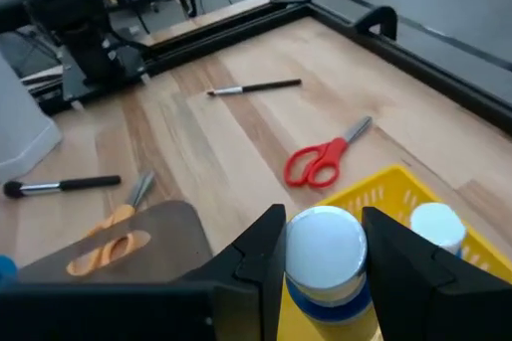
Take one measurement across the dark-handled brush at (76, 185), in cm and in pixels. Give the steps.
Actual size ~ 13.3 cm
Endpoints: (3, 190), (118, 183)
Size in the image = sqrt((118 - 3)**2 + (190 - 183)**2) = 115 px
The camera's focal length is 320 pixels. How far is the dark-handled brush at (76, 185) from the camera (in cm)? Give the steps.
Depth = focal length * actual size / size in the image = 320 * 13.3 / 115 = 37.0 cm
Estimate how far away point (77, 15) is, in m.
0.426
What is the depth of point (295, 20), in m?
0.597
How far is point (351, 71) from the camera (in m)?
0.454
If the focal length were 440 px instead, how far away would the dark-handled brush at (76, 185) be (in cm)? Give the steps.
Depth = focal length * actual size / size in the image = 440 * 13.3 / 115 = 50.9 cm
